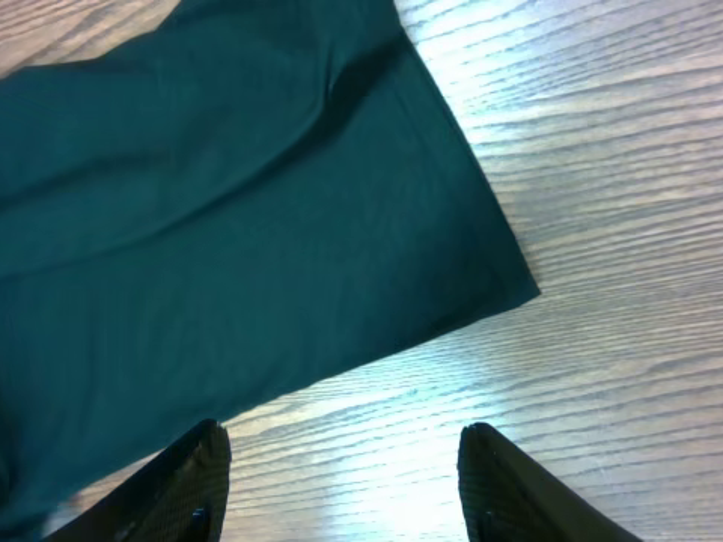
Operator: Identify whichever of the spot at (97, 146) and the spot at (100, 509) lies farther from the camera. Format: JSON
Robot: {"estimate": "spot at (97, 146)"}
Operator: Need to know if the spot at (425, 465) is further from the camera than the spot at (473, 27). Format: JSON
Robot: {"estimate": true}
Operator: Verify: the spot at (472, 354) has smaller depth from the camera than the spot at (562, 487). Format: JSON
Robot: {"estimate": false}
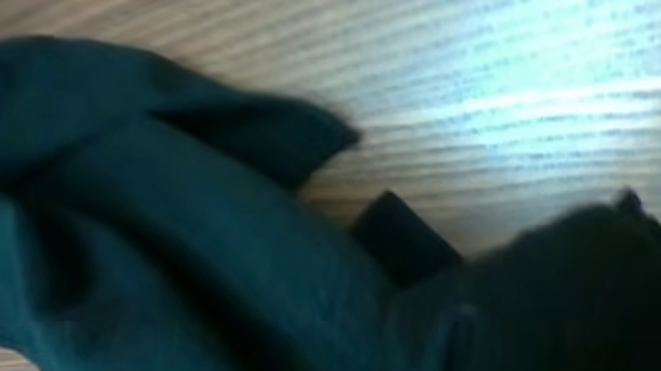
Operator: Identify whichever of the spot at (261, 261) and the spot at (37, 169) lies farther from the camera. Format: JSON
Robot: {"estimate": "spot at (37, 169)"}
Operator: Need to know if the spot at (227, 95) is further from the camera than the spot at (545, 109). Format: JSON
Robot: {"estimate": true}
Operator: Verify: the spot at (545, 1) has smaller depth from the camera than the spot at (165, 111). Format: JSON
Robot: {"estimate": true}
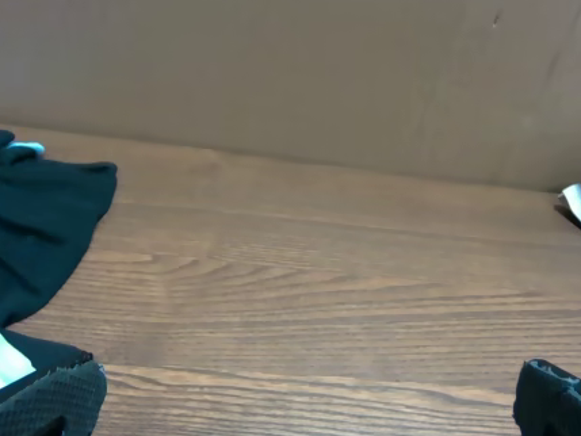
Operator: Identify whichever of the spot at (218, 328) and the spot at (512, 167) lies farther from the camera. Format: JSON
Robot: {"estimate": "spot at (512, 167)"}
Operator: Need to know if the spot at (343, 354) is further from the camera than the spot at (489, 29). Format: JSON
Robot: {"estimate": false}
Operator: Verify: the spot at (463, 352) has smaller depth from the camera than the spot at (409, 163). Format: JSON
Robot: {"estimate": true}
